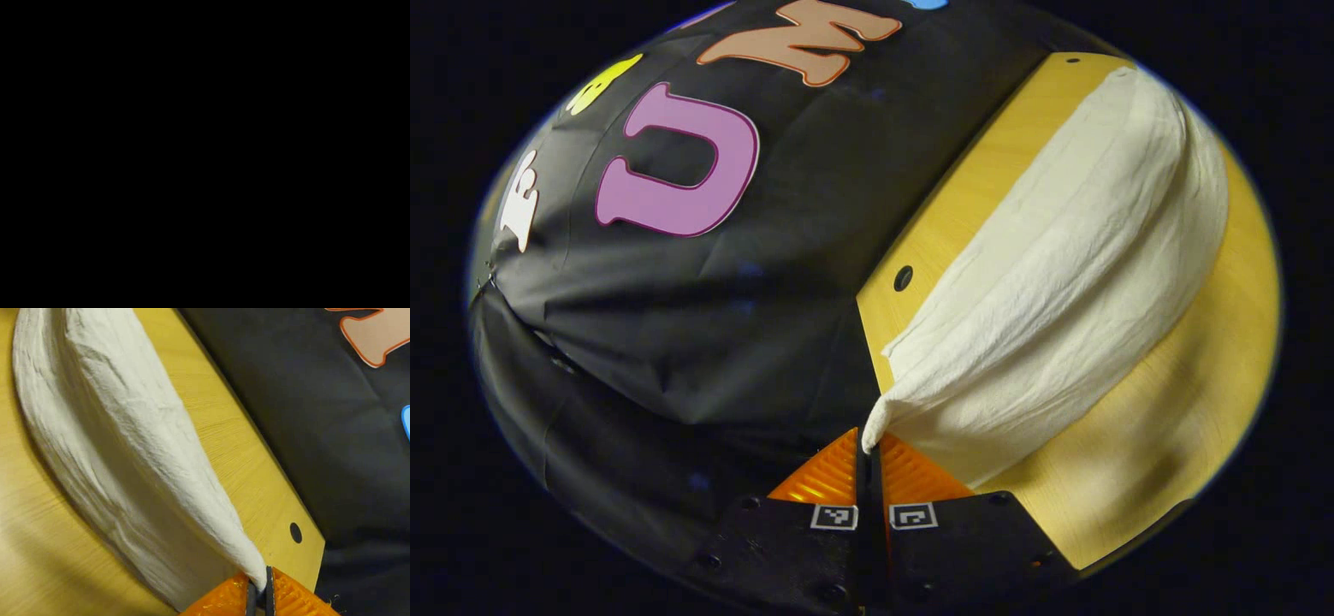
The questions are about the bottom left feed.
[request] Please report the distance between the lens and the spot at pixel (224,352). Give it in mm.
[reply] Close to 567 millimetres.
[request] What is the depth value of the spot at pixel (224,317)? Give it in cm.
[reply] Estimated at 53 centimetres.
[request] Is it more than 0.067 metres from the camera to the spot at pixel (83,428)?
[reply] yes
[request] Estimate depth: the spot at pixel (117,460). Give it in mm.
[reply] It's roughly 127 millimetres from the lens.
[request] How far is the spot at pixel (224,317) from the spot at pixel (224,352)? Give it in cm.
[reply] My estimate is 12 centimetres.
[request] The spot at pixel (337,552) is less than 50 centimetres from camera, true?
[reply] no
